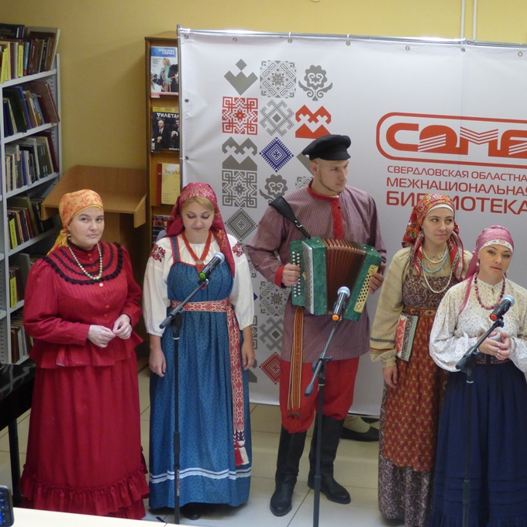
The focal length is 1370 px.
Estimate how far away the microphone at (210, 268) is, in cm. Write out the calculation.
Opposite edges: (222, 253), (199, 280)
Actual size across the line of sight ≈ 15.4 cm
Size in the image = √((222 - 199)² + (280 - 253)²) = 35 px
Depth = focal length × actual size / size in the image = 1370 × 15.4 / 35 = 602.8 cm
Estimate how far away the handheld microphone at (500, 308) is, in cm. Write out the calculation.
Opposite edges: (512, 296), (491, 320)
Actual size across the line of sight ≈ 13.1 cm
Size in the image = √((512 - 491)² + (320 - 296)²) = 32 px
Depth = focal length × actual size / size in the image = 1370 × 13.1 / 32 = 560.8 cm
